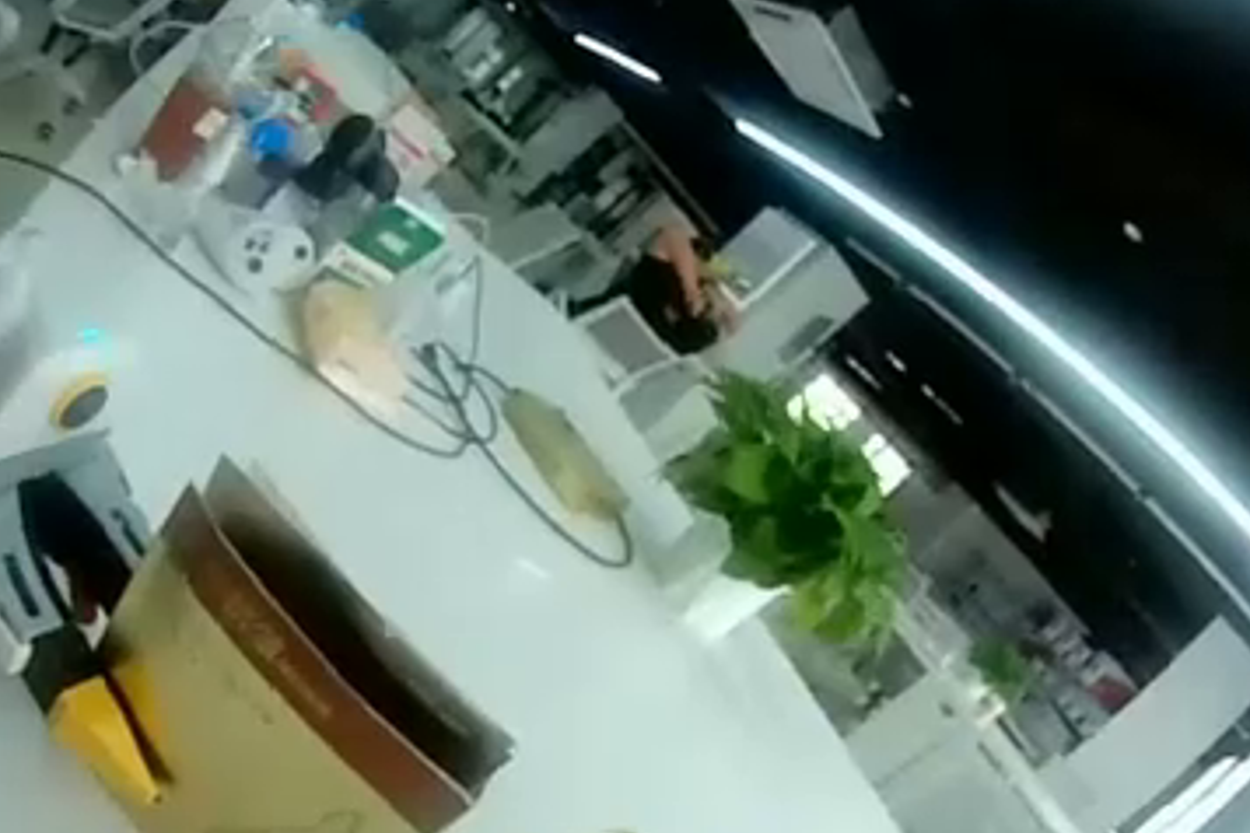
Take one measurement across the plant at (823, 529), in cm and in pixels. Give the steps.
Actual size ~ 29.5 cm
Opposite edges: (703, 445), (901, 583)
Size in pixels = sqrt((901 - 703)**2 + (583 - 445)**2) = 241 px
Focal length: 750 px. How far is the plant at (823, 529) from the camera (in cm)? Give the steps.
Distance from the camera = focal length * actual size / size in pixels = 750 * 29.5 / 241 = 91.8 cm
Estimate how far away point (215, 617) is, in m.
0.183
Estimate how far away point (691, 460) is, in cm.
92.3
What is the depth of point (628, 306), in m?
3.240
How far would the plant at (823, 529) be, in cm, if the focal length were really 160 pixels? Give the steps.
Distance from the camera = focal length * actual size / size in pixels = 160 * 29.5 / 241 = 19.6 cm
